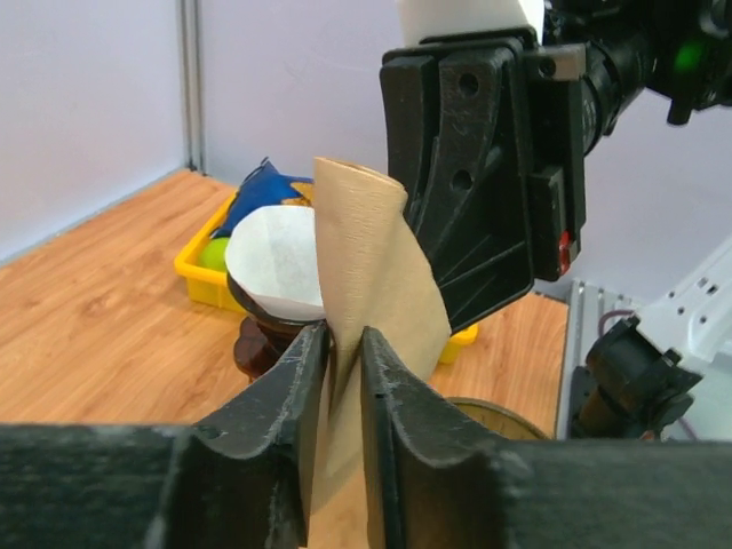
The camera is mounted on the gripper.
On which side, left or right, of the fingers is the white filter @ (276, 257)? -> left
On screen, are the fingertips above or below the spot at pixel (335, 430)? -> above
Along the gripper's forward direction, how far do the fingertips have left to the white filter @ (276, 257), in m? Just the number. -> 0.147
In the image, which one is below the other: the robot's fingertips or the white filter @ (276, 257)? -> the robot's fingertips
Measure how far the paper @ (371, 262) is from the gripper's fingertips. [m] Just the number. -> 0.032
